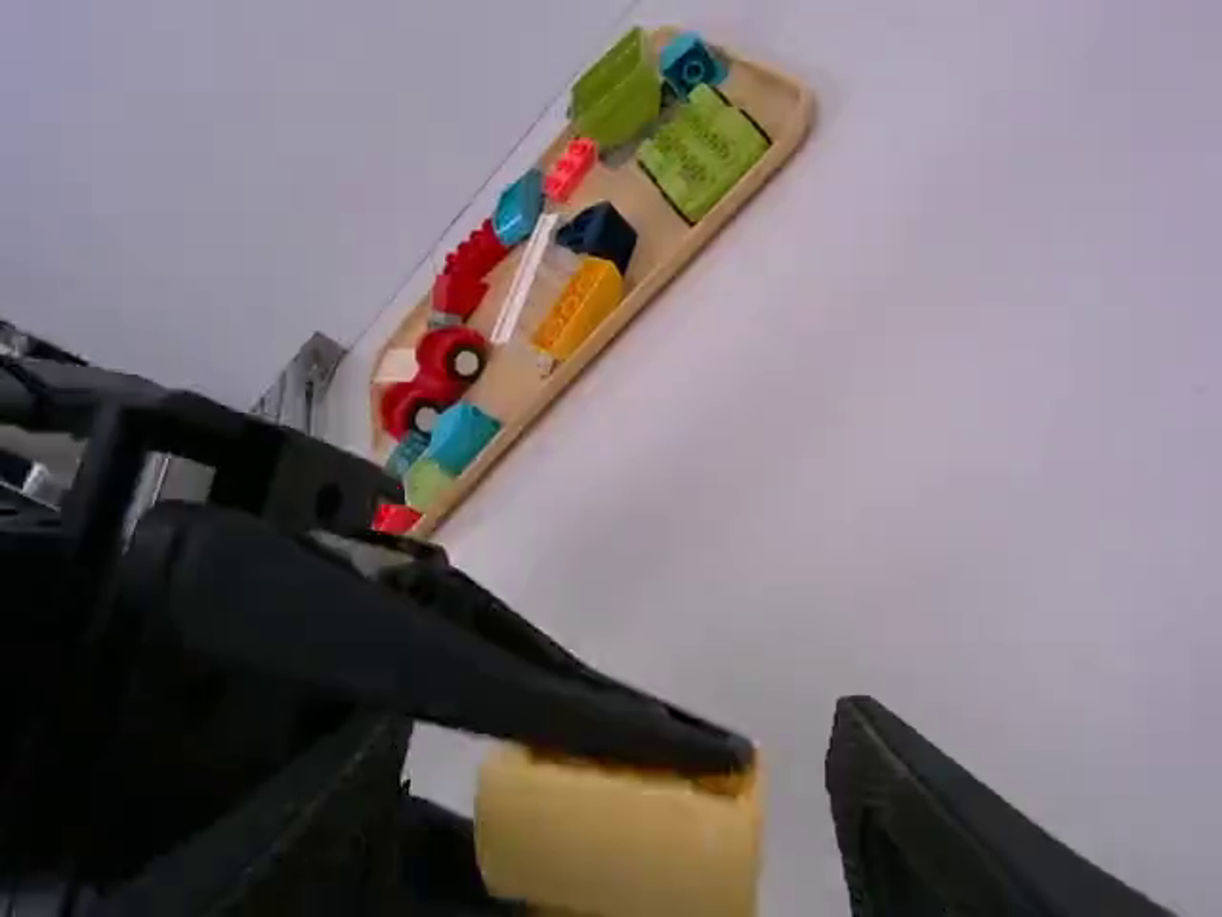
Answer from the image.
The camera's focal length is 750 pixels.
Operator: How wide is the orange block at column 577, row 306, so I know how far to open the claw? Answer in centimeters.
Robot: roughly 2.7 centimeters
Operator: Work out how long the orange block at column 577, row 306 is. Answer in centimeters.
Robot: I'd guess 6.2 centimeters.
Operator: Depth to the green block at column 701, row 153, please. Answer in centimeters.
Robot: 41.6 centimeters or so.
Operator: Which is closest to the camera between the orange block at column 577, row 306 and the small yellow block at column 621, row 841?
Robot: That's the small yellow block.
